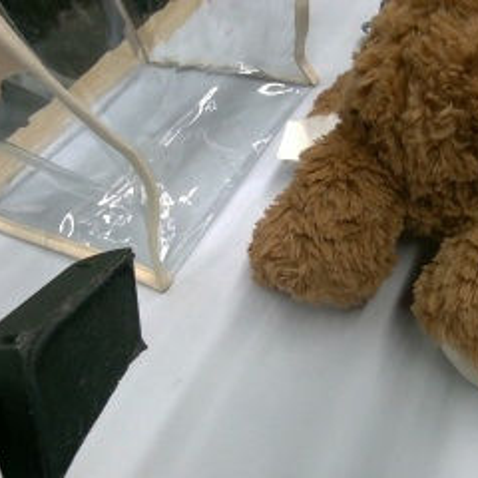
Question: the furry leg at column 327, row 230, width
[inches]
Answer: 2.7

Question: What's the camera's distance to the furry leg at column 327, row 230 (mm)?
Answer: 211

